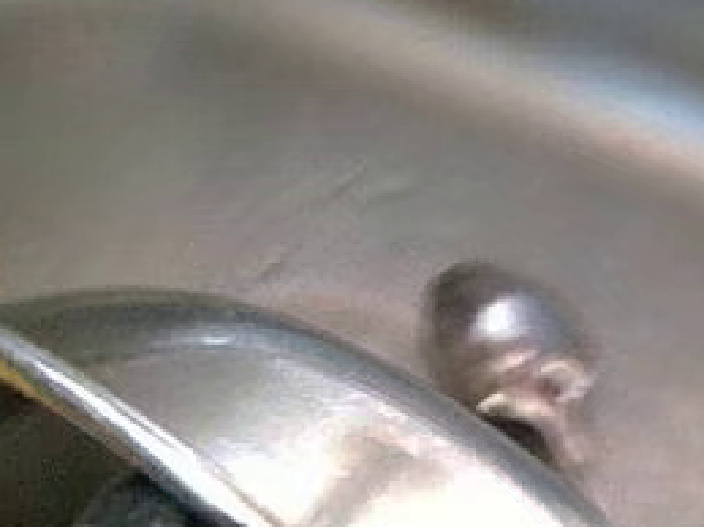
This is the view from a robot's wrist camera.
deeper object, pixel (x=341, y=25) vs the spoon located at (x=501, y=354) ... pixel (x=341, y=25)
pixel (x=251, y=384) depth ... 8.6 centimeters
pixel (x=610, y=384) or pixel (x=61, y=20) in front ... pixel (x=610, y=384)
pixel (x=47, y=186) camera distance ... 35.3 centimeters
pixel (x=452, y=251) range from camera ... 33.7 centimeters
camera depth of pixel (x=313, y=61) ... 37.4 centimeters
